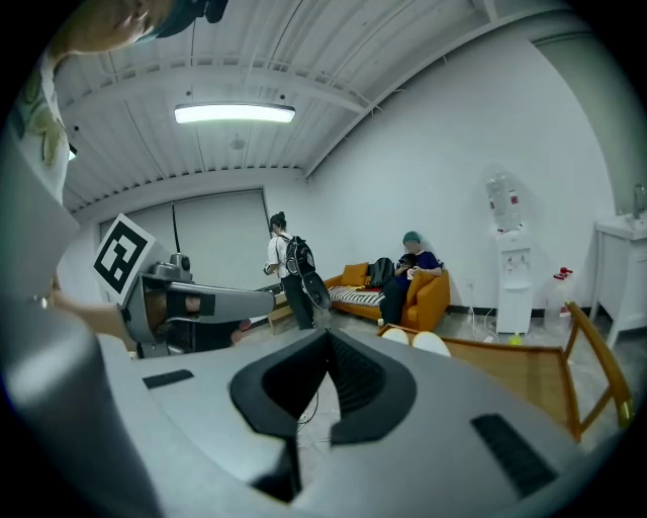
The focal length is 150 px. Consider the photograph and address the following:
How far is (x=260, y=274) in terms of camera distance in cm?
272.2

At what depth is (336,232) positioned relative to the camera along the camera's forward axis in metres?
2.87

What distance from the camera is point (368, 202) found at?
208.6 cm

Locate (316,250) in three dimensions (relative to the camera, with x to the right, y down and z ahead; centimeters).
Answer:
(-22.0, -9.5, 315.7)

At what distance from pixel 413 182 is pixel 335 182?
145.9cm

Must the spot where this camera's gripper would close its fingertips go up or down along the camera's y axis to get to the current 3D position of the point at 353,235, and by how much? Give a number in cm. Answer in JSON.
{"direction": "up", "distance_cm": 38.2}

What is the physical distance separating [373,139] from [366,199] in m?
0.86

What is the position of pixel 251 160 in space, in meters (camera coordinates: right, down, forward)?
(-1.382, -1.715, 2.324)

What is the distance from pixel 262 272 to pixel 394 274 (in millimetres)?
2287

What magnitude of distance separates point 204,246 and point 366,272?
9.056 feet

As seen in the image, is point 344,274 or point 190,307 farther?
point 344,274

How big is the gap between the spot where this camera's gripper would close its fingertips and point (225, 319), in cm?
8.7

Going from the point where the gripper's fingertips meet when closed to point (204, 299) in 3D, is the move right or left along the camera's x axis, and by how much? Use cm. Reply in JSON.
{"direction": "left", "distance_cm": 10.1}

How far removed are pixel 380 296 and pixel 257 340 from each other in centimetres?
178.3

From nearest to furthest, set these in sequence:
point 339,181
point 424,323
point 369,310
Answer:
point 424,323 < point 369,310 < point 339,181

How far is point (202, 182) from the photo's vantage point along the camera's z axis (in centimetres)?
209.3

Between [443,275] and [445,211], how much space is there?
0.64 meters

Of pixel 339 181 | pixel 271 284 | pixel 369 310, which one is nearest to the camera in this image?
pixel 369 310

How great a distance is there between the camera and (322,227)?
10.562 feet

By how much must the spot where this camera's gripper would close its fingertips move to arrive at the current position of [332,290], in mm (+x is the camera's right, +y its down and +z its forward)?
(79, 500, 2184)

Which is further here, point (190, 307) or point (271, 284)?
point (271, 284)

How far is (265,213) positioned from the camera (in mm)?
2863

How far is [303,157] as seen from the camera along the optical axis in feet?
8.91

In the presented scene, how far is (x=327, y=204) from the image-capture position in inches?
114.72

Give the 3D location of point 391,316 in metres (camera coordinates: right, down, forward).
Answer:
(0.548, 0.523, 1.188)

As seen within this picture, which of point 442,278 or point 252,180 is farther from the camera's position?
point 252,180

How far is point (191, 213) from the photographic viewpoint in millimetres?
2122
